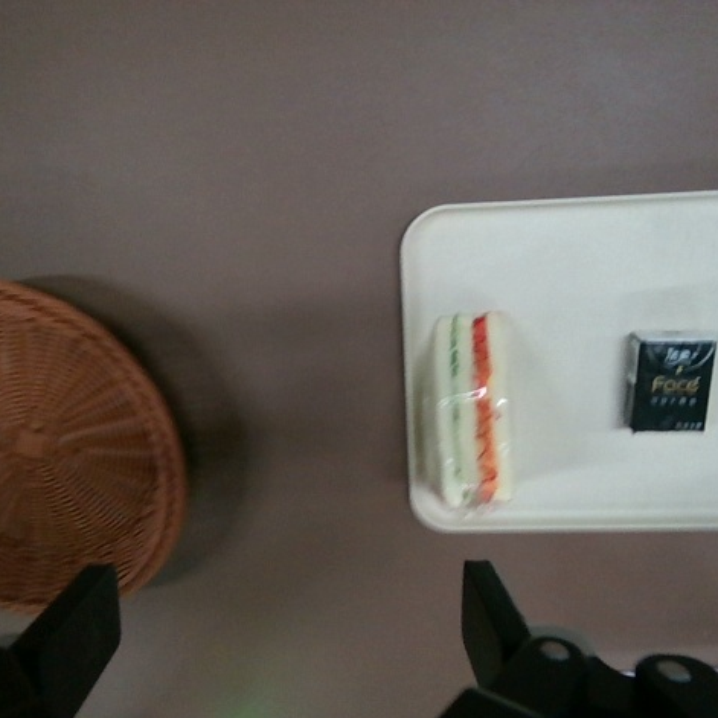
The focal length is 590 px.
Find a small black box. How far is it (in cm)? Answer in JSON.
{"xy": [671, 365], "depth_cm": 41.8}
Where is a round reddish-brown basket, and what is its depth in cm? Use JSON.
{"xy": [31, 464], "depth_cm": 51.4}
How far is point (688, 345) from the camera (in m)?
0.412
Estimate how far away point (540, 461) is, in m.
0.479
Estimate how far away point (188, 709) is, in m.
0.596
